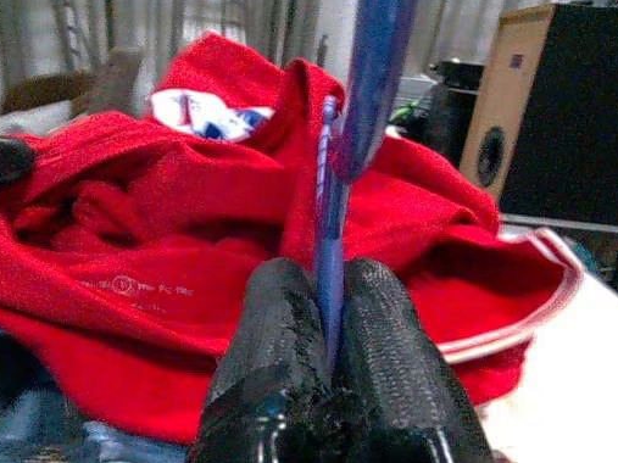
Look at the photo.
Where along the depth axis is pixel x=104, y=336, counting from the camera? Use inches. Answer in JSON.
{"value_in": 7.5}
Distance from camera to pixel x=200, y=149 minus distance to pixel x=106, y=322: what is it? Use inches. Answer in JSON.
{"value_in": 1.4}
How far off is pixel x=104, y=336 from pixel x=408, y=360? Use inches. Answer in JSON.
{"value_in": 6.3}
Given 5 inches, is pixel x=95, y=322 nearer the camera than that? Answer in JSON.
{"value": false}
